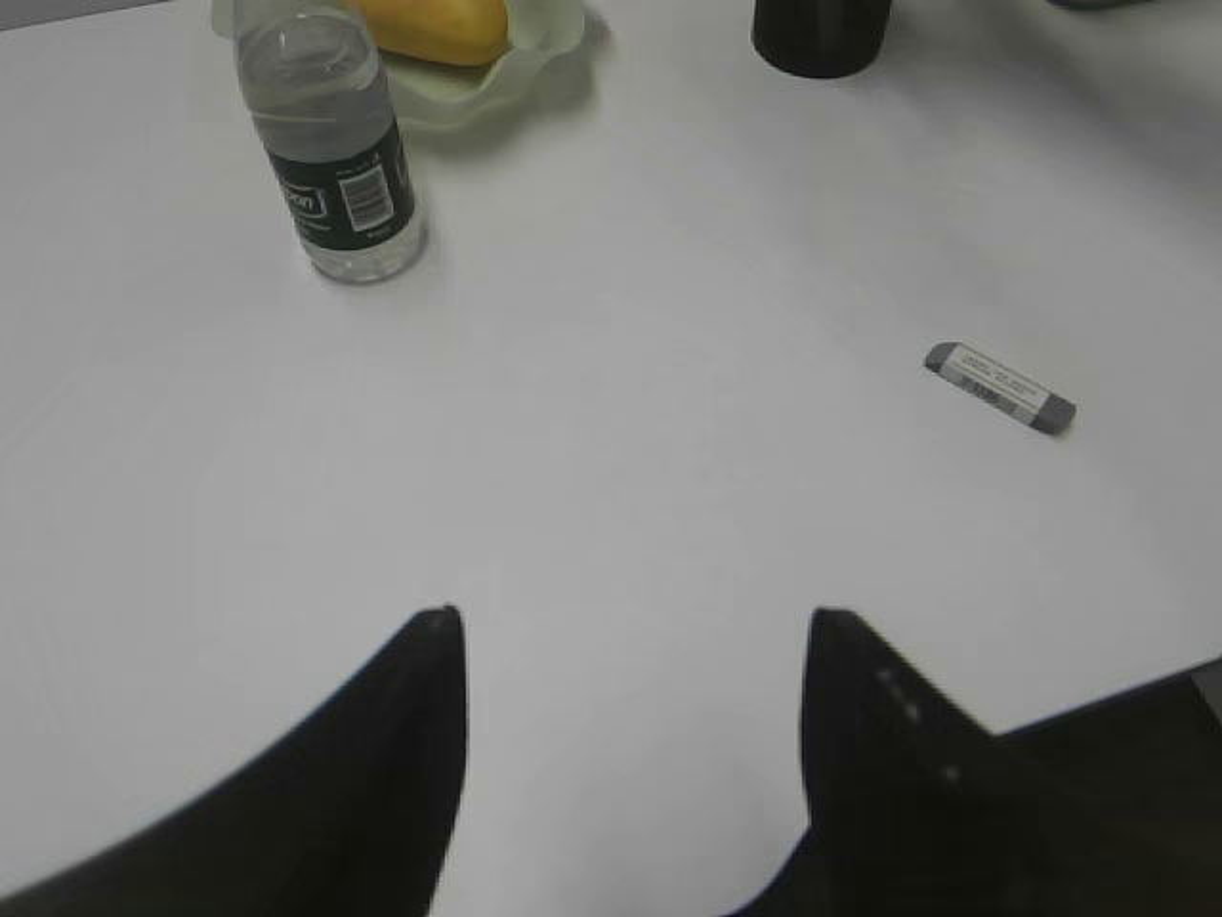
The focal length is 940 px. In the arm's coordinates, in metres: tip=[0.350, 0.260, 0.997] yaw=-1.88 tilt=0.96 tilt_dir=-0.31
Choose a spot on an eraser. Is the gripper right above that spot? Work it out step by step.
Eraser: pixel (978, 373)
Where the gripper would land: (616, 910)
Error right in the image ≈ 0.159 m
Error up in the image ≈ 0.215 m
Image right, in the arm's axes = (cos(yaw), sin(yaw)) = (cos(-1.88), sin(-1.88)) = (-0.304, -0.953)
Image up, in the arm's axes = (-sin(yaw), cos(yaw)) = (0.953, -0.304)
Move = error right × image right + error up × image up = 0.159 × (-0.304, -0.953) + 0.215 × (0.953, -0.304) = (0.157, -0.217) m
Goal = tip + move = (0.350, 0.260) + (0.157, -0.217) = (0.507, 0.043) m
Distance to move = √(0.157² + (-0.217)²) = 0.268 m
Lined up (within 0.02 m)? 0.268 ≥ 0.02, so no
